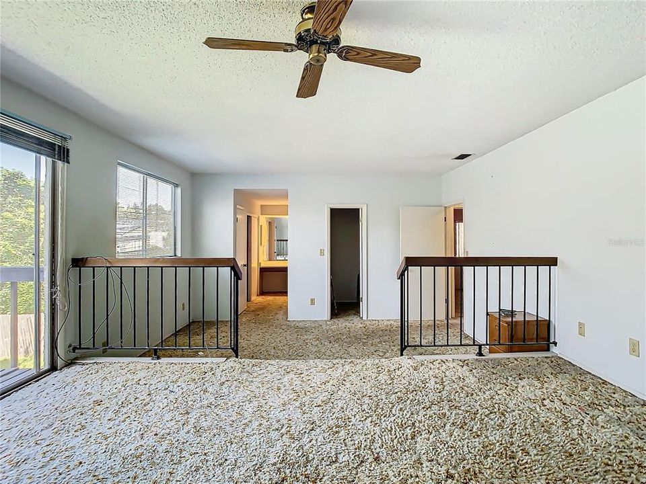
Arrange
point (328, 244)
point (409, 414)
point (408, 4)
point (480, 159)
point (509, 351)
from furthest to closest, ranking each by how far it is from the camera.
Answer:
1. point (328, 244)
2. point (480, 159)
3. point (509, 351)
4. point (409, 414)
5. point (408, 4)

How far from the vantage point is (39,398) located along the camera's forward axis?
2254 mm

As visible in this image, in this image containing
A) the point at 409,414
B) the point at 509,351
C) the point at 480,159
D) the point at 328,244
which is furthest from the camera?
the point at 328,244

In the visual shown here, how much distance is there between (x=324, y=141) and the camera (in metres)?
3.76

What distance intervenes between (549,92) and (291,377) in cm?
281

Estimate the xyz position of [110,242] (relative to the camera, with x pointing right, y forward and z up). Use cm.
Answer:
(-212, 342, 0)

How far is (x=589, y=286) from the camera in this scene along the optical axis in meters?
2.71

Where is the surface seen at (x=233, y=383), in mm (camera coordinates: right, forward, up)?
(-637, 2445, -1011)

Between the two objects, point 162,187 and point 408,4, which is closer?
point 408,4

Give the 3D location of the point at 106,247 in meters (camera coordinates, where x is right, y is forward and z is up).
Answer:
(-2.12, 3.35, -0.06)

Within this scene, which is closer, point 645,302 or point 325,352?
point 645,302

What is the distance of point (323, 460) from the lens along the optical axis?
1.69m

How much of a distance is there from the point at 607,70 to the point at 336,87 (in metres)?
1.72

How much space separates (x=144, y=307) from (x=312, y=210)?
2.80 m

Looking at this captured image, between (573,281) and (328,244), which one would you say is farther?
(328,244)

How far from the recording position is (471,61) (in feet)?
6.78

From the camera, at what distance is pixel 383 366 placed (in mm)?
2666

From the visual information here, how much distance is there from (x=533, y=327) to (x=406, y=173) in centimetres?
301

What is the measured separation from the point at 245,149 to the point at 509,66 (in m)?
2.85

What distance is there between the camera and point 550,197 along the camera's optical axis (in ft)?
10.3

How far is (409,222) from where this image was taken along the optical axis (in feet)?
18.2

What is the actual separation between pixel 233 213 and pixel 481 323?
4036 mm

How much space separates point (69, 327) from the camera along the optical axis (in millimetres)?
2840
